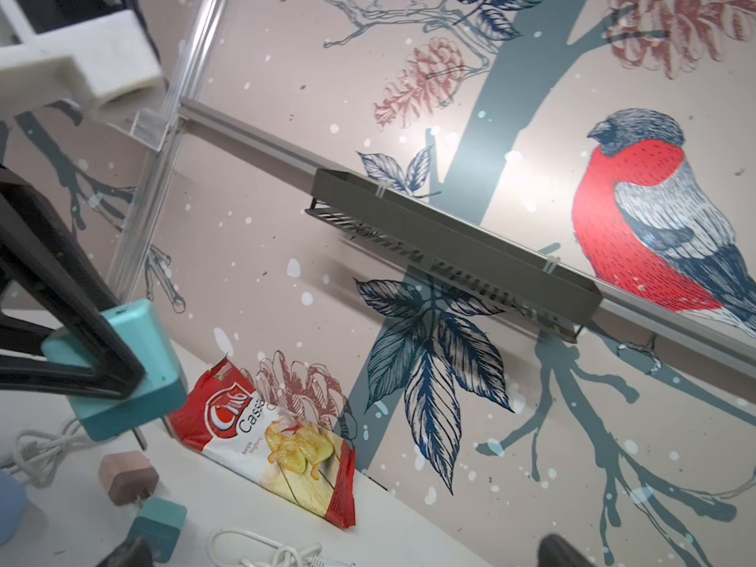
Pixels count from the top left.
(1) In the direction the gripper is pointing, would moving 130 mm leave the fingertips short of the teal plug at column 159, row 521? Write 1 for yes and 0 for no.
Solution: 1
(2) State which way the teal plug must move sideways for it to be horizontally centred in the photo.
Solution: right
